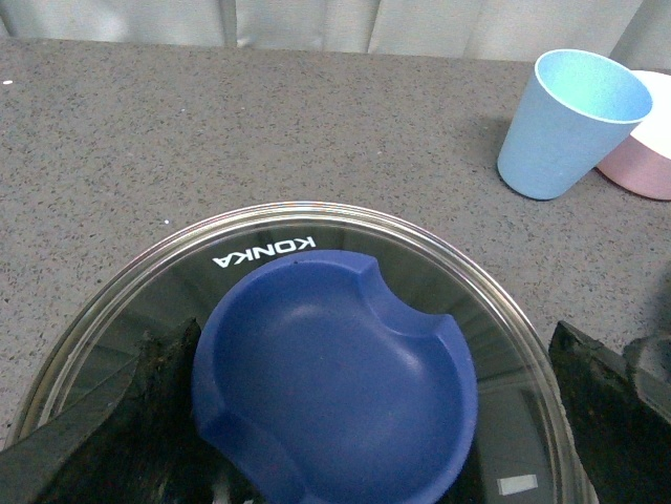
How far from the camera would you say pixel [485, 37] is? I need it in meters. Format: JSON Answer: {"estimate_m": 0.41}
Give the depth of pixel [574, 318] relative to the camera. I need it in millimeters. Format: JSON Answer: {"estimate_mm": 262}
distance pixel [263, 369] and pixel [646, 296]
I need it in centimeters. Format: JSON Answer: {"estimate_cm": 29}
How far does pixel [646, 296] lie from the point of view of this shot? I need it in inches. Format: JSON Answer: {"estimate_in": 11}
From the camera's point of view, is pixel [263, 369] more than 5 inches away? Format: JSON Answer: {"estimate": false}
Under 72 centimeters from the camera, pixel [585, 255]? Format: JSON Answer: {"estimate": true}
